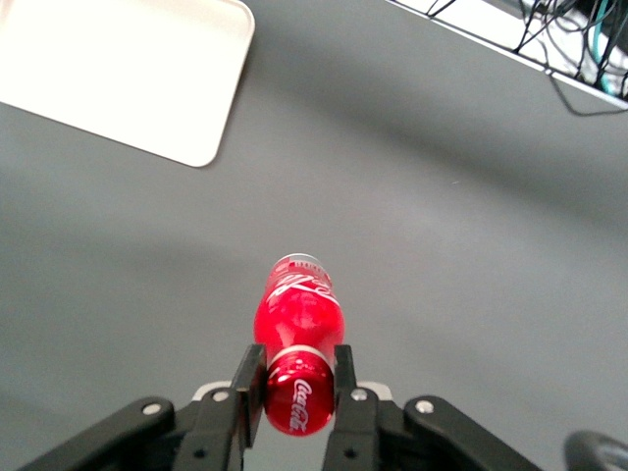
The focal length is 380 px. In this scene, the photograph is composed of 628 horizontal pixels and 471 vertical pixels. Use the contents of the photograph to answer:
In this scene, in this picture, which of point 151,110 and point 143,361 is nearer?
point 151,110

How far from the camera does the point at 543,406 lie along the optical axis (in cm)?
68.0

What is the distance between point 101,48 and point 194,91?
159 mm

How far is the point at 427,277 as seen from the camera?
64.8 cm

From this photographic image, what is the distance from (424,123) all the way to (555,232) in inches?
11.69

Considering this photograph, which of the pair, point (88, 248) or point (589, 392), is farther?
point (589, 392)

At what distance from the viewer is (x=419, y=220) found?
2.091 ft

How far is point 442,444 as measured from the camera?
8.8 centimetres

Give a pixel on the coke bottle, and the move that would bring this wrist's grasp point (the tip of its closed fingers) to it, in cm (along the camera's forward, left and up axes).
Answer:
(298, 314), offset (2.0, -0.1, 1.7)

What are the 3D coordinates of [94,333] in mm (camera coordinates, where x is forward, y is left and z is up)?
(639, 381, -166)

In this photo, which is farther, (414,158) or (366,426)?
(414,158)

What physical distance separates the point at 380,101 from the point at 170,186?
371mm

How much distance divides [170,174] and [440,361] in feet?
1.842

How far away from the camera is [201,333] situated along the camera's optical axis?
64.5 centimetres

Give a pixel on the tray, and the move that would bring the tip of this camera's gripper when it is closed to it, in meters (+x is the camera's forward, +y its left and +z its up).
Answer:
(128, 69), offset (0.441, 0.293, 0.319)

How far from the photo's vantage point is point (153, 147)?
0.609 meters

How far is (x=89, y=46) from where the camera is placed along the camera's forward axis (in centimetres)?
59.1

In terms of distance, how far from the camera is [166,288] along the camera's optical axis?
25.01 inches

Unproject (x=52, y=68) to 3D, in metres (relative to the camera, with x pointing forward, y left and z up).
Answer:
(0.592, 0.420, 0.266)
